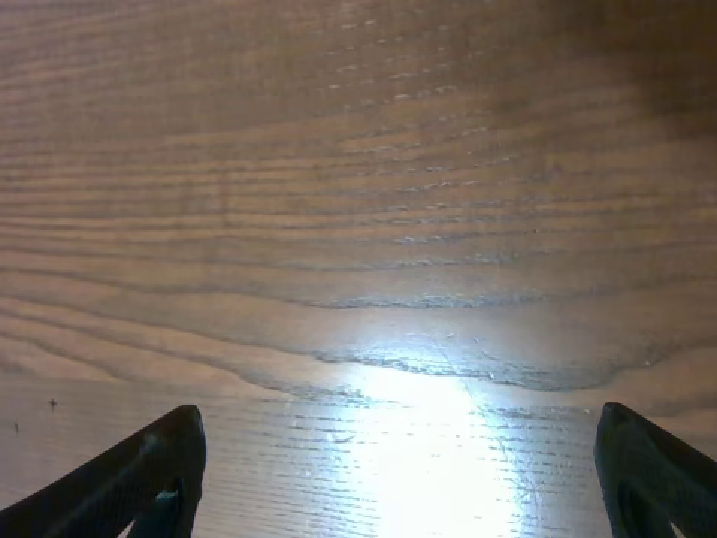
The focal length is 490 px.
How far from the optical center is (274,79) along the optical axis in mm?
212

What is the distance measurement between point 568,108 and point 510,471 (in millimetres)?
150

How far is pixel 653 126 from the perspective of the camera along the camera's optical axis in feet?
0.532

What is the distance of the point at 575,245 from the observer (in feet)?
0.584

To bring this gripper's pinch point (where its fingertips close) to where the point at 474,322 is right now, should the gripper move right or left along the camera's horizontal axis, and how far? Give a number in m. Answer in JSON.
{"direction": "right", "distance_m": 0.041}

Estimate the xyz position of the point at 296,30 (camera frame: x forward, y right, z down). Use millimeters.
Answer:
(204, -26, -100)

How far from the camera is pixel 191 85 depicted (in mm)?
227

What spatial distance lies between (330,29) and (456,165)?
0.076 m

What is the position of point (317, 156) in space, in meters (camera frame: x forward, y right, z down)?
(0.211, -0.017, -0.049)

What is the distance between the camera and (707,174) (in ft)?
0.520

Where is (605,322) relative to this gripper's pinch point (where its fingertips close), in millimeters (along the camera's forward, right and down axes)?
(84, 87, -14)

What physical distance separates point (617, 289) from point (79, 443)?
30.0 cm

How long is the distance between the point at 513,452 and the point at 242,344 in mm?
134

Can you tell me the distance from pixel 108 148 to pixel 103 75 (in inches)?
1.36

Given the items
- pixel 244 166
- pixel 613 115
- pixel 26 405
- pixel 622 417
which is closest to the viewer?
pixel 622 417

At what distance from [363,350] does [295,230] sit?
62mm

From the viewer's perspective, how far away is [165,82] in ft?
0.760

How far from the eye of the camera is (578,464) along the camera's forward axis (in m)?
0.191

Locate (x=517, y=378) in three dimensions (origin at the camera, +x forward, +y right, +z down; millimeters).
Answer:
(195, 66, 45)

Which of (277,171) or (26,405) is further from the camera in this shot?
(26,405)

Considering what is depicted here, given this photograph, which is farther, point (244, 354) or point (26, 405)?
point (26, 405)

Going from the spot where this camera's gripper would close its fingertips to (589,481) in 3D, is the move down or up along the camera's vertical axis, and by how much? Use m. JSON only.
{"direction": "down", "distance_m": 0.053}

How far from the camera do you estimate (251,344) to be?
239 mm

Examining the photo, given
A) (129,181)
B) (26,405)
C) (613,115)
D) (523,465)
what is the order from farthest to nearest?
(26,405) → (129,181) → (523,465) → (613,115)

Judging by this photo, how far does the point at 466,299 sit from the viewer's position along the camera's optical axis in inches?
7.76

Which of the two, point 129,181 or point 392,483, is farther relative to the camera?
point 129,181

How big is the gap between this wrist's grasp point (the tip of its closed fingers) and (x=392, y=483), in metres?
0.146
